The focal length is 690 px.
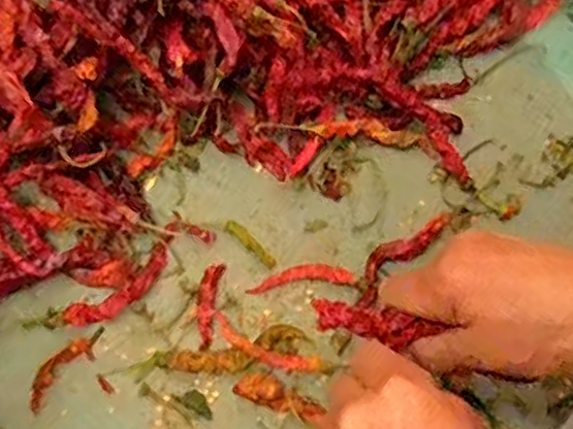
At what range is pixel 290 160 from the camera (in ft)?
1.479

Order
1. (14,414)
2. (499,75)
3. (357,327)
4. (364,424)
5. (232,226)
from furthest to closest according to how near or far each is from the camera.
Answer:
(499,75) → (232,226) → (14,414) → (357,327) → (364,424)

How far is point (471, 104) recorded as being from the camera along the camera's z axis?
0.476m

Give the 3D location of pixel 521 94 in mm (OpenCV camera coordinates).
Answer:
(162, -83, 484)

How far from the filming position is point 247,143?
1.482 feet

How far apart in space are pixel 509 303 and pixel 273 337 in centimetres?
17.4

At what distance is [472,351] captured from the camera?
287 mm

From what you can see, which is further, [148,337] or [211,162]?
[211,162]

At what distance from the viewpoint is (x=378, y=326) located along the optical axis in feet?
1.037

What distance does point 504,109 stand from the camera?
47.9 centimetres

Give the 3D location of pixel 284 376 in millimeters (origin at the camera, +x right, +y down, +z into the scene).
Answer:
(-1, 95, 403)

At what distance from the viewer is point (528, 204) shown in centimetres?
45.7

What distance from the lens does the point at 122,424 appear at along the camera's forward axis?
395 mm

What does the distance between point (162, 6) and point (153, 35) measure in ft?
0.070

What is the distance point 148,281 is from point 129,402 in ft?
0.241

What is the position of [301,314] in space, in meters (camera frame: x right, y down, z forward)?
(0.009, 0.061, 0.421)

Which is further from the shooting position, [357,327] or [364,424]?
[357,327]

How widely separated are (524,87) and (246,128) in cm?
19.8

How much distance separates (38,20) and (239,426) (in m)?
0.261

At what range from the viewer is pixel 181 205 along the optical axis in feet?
1.456

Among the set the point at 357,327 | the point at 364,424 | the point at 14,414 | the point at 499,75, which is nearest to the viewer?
the point at 364,424

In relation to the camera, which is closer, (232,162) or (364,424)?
(364,424)

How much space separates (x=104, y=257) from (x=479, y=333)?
0.236 meters
